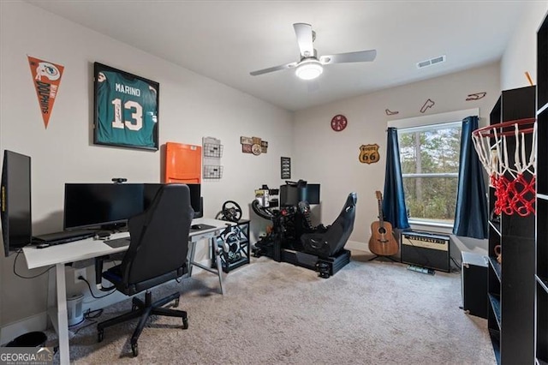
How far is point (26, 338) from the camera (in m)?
1.749
